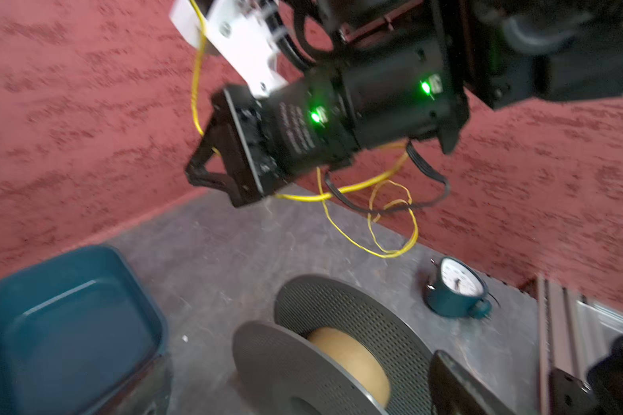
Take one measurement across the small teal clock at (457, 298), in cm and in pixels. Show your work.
Real size ≈ 8.7 cm
Edge pixels: (448, 317), (473, 271)
Size in pixels = √((473 - 448)² + (317 - 271)²) = 52 px
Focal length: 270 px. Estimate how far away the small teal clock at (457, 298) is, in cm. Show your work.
Distance from the camera = focal length · real size / size in pixels = 270 · 8.7 / 52 = 45.2 cm
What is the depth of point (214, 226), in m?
0.578
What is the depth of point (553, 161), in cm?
46.1
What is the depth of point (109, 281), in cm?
43.7
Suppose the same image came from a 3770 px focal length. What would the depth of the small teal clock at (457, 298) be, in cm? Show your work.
Distance from the camera = focal length · real size / size in pixels = 3770 · 8.7 / 52 = 630.8 cm
